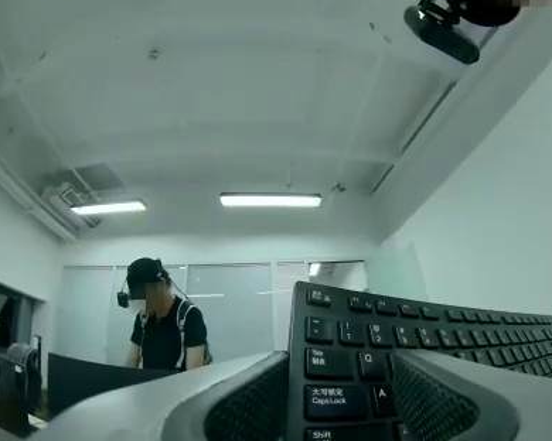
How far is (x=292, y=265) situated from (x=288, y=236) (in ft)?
1.449

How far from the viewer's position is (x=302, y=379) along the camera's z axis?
0.082 m

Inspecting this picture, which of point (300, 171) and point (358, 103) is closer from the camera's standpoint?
point (358, 103)

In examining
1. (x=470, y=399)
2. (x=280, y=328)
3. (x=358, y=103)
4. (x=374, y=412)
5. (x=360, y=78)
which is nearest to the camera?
(x=470, y=399)

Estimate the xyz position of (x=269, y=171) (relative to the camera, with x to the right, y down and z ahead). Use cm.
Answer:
(-10.6, -72.3, 323.6)

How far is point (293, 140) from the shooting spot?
273.5 cm

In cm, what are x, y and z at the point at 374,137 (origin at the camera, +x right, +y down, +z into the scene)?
(130.8, -120.3, 270.6)

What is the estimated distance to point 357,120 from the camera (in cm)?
188.6

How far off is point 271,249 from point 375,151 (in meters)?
2.054

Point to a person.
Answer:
(162, 318)

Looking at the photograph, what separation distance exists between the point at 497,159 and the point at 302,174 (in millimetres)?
2545

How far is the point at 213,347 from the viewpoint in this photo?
7.990ft

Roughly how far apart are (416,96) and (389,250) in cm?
202.0

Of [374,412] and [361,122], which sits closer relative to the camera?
[374,412]

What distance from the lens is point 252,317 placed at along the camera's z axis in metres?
2.616

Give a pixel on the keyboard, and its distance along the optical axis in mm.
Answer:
(477, 337), 83 mm

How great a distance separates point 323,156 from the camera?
9.648 ft

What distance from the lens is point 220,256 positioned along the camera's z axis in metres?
3.034

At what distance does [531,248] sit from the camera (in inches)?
29.59
